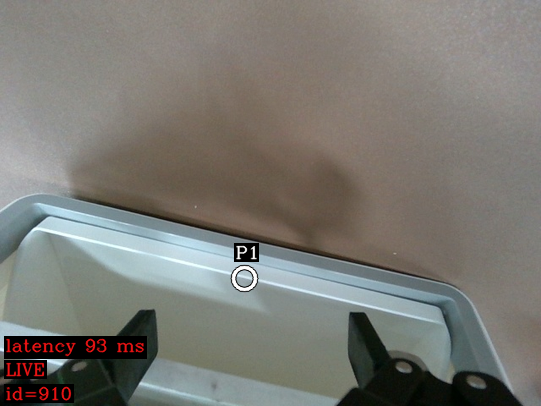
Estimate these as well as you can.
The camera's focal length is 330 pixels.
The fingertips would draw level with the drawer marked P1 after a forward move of 2.4 cm.
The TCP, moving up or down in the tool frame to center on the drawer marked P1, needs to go 1.9 cm up.
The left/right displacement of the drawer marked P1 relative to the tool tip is 0.6 cm left.
